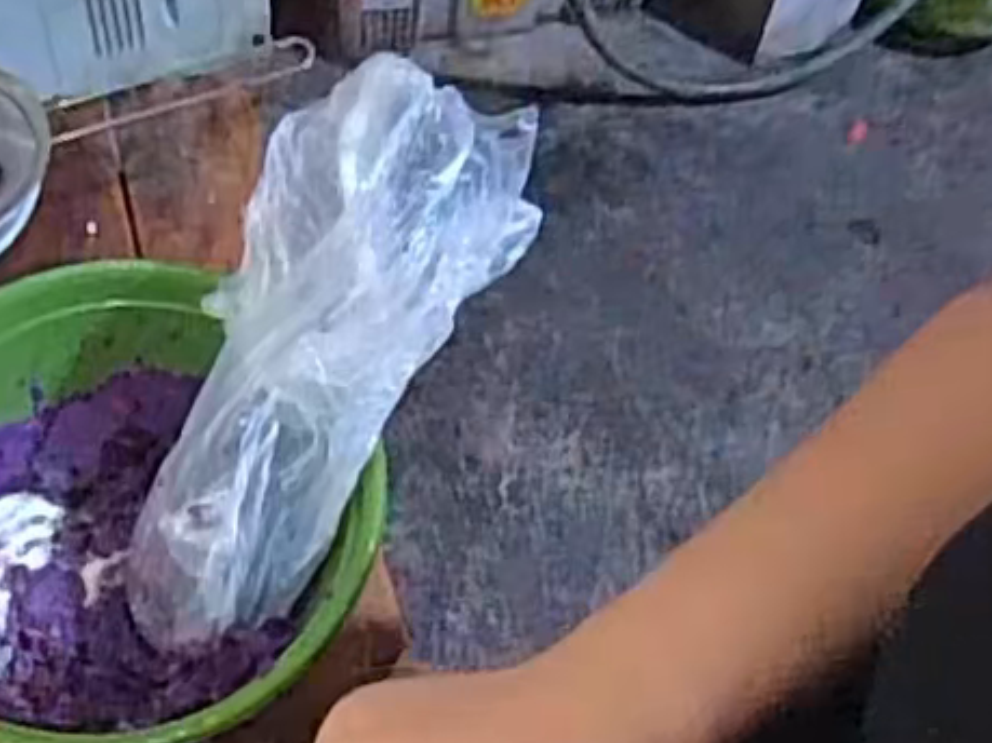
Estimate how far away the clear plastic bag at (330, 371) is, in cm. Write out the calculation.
Edges: (527, 107), (170, 646)
Actual size ≈ 28.7 cm
Size in pixels = √((527 − 170)² + (646 − 107)²) = 647 px
Focal length ≈ 1330 px
Depth = focal length × actual size / size in pixels = 1330 × 28.7 / 647 = 59.0 cm
